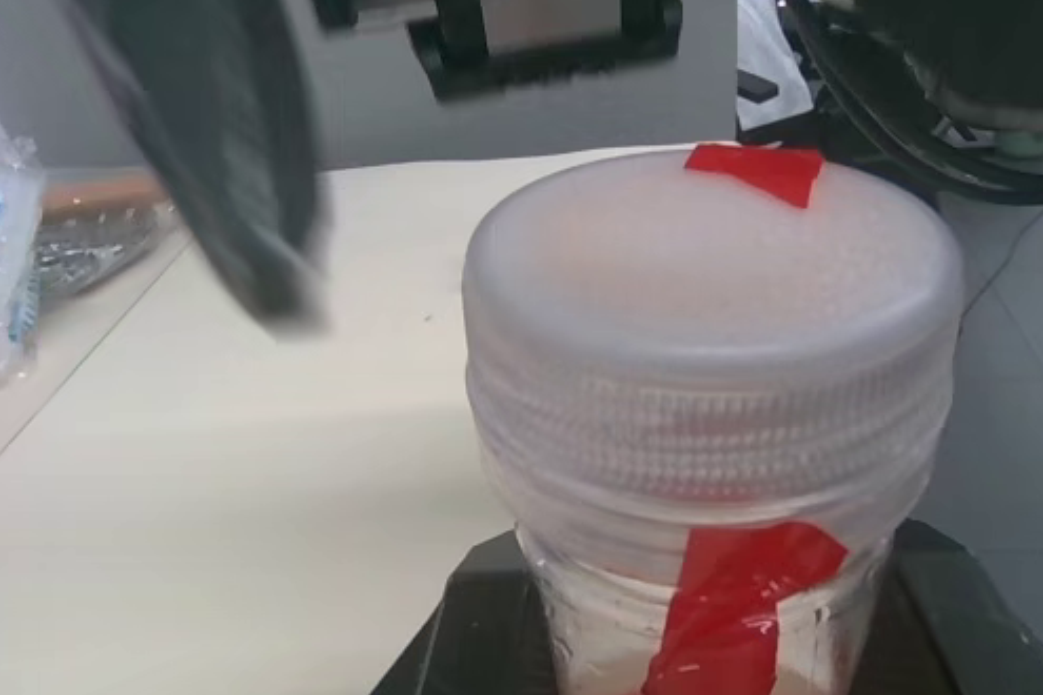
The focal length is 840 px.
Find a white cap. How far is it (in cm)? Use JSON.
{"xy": [645, 350], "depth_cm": 5.3}
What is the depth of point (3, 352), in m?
0.428
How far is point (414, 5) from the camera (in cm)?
10.6
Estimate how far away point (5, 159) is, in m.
0.443
